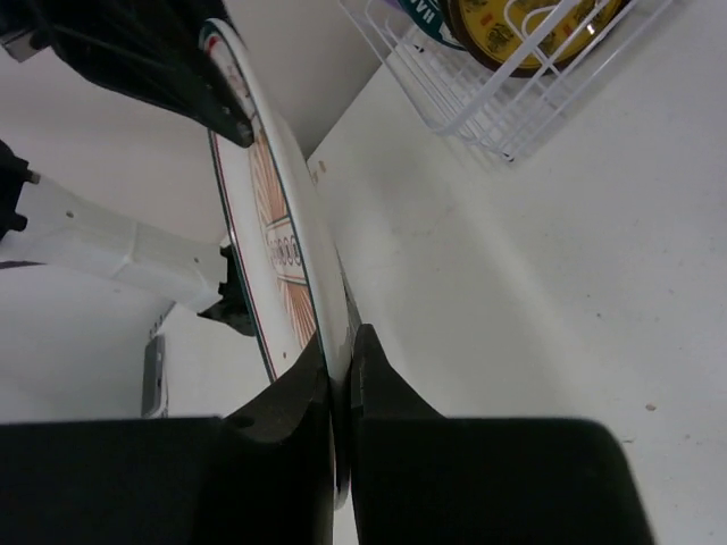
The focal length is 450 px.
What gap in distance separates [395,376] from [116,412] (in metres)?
1.319

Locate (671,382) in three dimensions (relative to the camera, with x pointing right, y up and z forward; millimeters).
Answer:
(197, -68, 285)

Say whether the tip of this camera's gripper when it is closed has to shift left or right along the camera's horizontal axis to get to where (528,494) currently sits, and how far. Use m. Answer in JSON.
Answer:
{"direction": "right", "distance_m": 0.016}

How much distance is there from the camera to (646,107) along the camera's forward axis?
0.340 meters

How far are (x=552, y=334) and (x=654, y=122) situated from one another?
177 mm

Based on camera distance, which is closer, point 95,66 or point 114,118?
point 95,66

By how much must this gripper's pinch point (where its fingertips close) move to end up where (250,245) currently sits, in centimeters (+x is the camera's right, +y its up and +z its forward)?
(-5.6, 3.5, 8.9)

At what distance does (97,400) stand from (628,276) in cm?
121.9

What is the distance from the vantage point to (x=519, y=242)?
0.393m

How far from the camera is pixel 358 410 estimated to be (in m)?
0.079

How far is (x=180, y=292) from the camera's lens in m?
0.463

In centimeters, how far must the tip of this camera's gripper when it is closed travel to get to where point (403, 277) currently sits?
34.1

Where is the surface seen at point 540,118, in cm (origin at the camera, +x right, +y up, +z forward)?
(16.0, 14.4, 40.9)

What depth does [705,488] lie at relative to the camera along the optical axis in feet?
0.854

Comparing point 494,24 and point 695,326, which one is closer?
point 695,326

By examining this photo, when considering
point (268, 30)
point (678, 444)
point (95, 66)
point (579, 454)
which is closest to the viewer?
point (579, 454)

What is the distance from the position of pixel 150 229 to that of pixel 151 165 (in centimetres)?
32.6

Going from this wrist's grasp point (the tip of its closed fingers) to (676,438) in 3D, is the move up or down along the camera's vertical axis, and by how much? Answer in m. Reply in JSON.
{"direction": "down", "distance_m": 0.082}

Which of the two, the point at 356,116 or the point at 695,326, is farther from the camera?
the point at 356,116

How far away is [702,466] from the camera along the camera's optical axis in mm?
264

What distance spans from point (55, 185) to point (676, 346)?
0.492 metres

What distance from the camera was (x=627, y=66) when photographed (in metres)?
0.359

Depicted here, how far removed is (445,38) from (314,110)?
349mm

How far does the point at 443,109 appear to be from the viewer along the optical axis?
1.654 feet

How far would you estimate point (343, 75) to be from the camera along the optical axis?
2.289 feet

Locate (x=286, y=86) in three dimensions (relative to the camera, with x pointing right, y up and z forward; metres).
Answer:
(-0.121, 0.289, 0.683)

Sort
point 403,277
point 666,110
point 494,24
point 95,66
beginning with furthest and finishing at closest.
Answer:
point 403,277, point 494,24, point 666,110, point 95,66
